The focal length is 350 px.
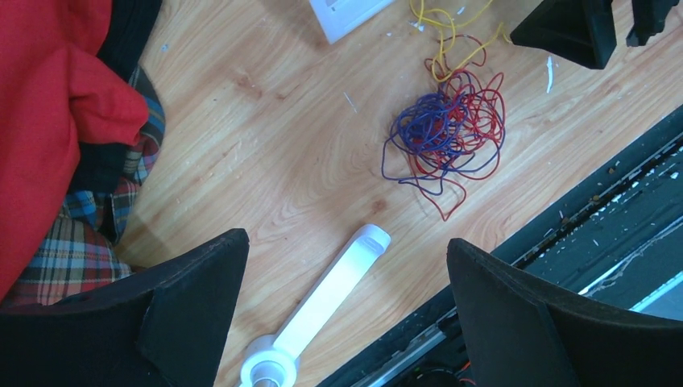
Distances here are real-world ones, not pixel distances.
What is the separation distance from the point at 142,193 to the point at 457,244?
1.037 ft

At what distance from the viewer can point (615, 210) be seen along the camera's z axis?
1.201 ft

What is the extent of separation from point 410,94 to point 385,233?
13.5cm

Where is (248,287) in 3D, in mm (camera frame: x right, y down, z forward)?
(-103, 94, 360)

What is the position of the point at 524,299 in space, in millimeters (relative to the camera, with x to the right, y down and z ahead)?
(42, 24, 82)

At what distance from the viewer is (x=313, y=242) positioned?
0.355 meters

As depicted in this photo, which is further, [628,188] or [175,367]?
[628,188]

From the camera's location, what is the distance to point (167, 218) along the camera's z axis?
13.48 inches

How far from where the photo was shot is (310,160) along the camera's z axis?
1.113 ft

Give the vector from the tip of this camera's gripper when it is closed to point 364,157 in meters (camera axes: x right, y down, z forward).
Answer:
(0.017, -0.057, 0.192)

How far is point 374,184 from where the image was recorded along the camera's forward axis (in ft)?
1.137

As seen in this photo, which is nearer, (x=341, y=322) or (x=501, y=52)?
(x=501, y=52)

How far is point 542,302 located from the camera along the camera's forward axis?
7.8 cm

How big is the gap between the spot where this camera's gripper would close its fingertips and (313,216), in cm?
20.3

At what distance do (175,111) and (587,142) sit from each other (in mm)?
406

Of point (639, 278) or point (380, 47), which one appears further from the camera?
point (639, 278)

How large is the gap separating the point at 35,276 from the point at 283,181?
0.652 ft

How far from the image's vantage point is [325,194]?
1.136 feet

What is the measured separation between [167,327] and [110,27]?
32.5 cm

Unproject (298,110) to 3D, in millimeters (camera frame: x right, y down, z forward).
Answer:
(-47, -82, 330)

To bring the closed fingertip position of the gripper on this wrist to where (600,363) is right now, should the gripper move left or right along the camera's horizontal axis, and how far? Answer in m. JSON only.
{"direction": "right", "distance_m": 0.043}

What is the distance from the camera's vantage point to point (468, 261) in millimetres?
120

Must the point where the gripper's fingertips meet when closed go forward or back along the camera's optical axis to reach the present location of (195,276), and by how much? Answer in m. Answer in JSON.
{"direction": "back", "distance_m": 0.050}

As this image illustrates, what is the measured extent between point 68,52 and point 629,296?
1.889 ft

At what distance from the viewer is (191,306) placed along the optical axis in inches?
3.83

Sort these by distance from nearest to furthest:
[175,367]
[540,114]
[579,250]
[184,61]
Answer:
1. [175,367]
2. [184,61]
3. [540,114]
4. [579,250]

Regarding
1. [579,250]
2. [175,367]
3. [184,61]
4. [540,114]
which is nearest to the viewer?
[175,367]
